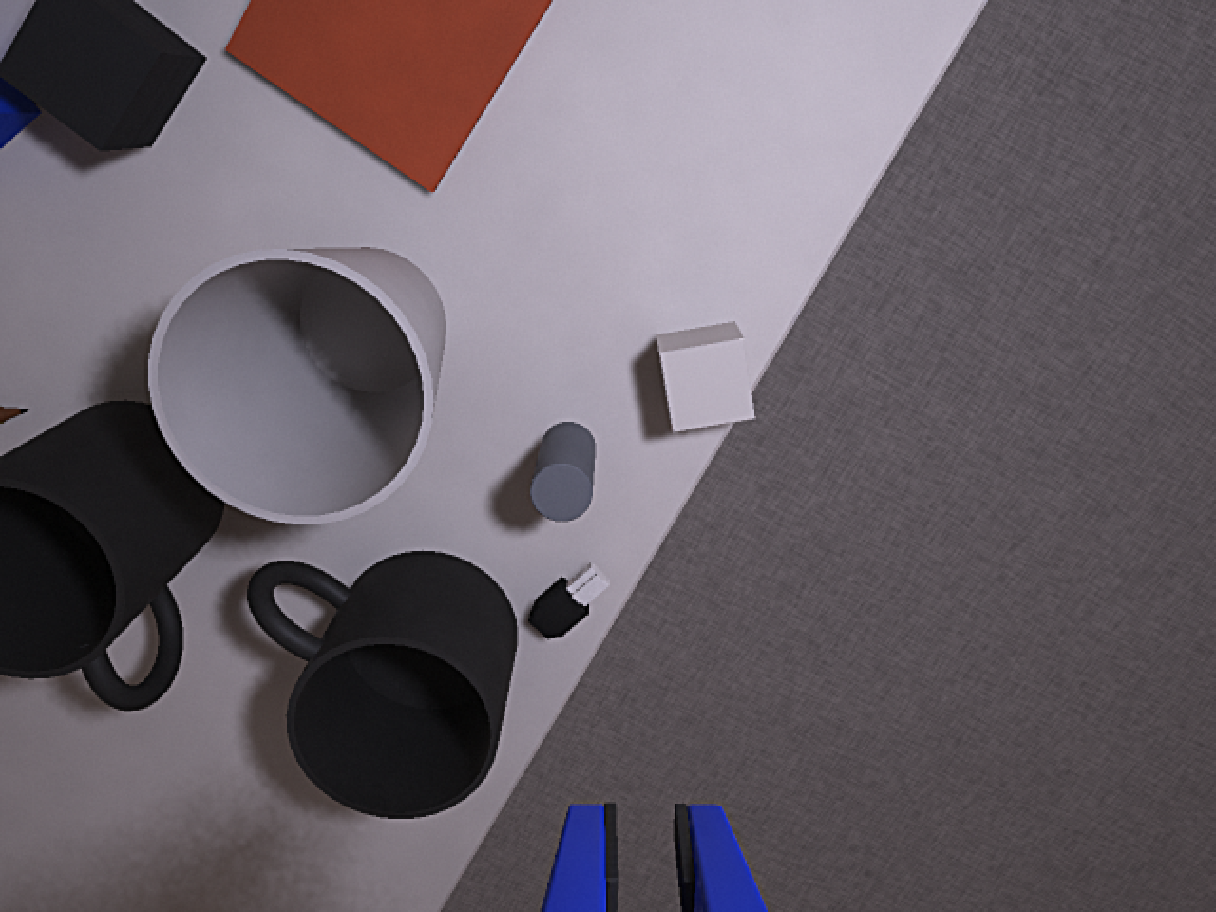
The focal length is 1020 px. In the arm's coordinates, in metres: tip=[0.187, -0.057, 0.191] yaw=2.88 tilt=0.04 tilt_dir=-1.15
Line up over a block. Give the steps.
Block: pixel (705, 377)
Spot straight below the gripper: (630, 396)
Error right in the picture ~ 0.028 m
Error up in the picture ~ 0.018 m
Picture right, in the arm's axes = (cos(yaw), sin(yaw)) = (cos(2.88), sin(2.88)) = (-0.966, 0.259)
Picture up, in the arm's axes = (-sin(yaw), cos(yaw)) = (-0.259, -0.966)
Move = error right * picture right + error up * picture up = 0.028 * (-0.966, 0.259) + 0.018 * (-0.259, -0.966) = (-0.032, -0.010) m
Goal = tip + move = (0.187, -0.057) + (-0.032, -0.010) = (0.155, -0.067) m
Length of the move = sqrt((-0.032)**2 + (-0.010)**2) = 0.034 m
Already lined up (within 0.02 m)? 0.034 >= 0.02, so no
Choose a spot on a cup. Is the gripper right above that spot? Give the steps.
Cup: pixel (301, 379)
Spot straight below the gripper: (630, 396)
Error right in the picture ~ -0.130 m
Error up in the picture ~ 0.011 m
Picture right, in the arm's axes = (cos(yaw), sin(yaw)) = (cos(2.88), sin(2.88)) = (-0.966, 0.259)
Picture up, in the arm's axes = (-sin(yaw), cos(yaw)) = (-0.259, -0.966)
Move = error right * picture right + error up * picture up = -0.130 * (-0.966, 0.259) + 0.011 * (-0.259, -0.966) = (0.123, -0.044) m
Goal = tip + move = (0.187, -0.057) + (0.123, -0.044) = (0.310, -0.101) m
Length of the move = sqrt(0.123**2 + (-0.044)**2) = 0.131 m
Lined up (within 0.02 m)? 0.131 >= 0.02, so no
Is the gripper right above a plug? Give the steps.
Plug: pixel (567, 601)
Spot straight below the gripper: (630, 396)
Error right in the picture ~ -0.025 m
Error up in the picture ~ -0.088 m
Picture right, in the arm's axes = (cos(yaw), sin(yaw)) = (cos(2.88), sin(2.88)) = (-0.966, 0.259)
Picture up, in the arm's axes = (-sin(yaw), cos(yaw)) = (-0.259, -0.966)
Move = error right * picture right + error up * picture up = -0.025 * (-0.966, 0.259) + (-0.088) * (-0.259, -0.966) = (0.047, 0.079) m
Goal = tip + move = (0.187, -0.057) + (0.047, 0.079) = (0.234, 0.022) m
Length of the move = sqrt(0.047**2 + 0.079**2) = 0.092 m
Lined up (within 0.02 m)? 0.092 >= 0.02, so no
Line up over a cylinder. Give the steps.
Cylinder: pixel (565, 472)
Spot straight below the gripper: (630, 396)
Error right in the picture ~ -0.024 m
Error up in the picture ~ -0.015 m
Picture right, in the arm's axes = (cos(yaw), sin(yaw)) = (cos(2.88), sin(2.88)) = (-0.966, 0.259)
Picture up, in the arm's axes = (-sin(yaw), cos(yaw)) = (-0.259, -0.966)
Move = error right * picture right + error up * picture up = -0.024 * (-0.966, 0.259) + (-0.015) * (-0.259, -0.966) = (0.027, 0.008) m
Goal = tip + move = (0.187, -0.057) + (0.027, 0.008) = (0.214, -0.049) m
Length of the move = sqrt(0.027**2 + 0.008**2) = 0.028 m
Already lined up (within 0.02 m)? 0.028 >= 0.02, so no
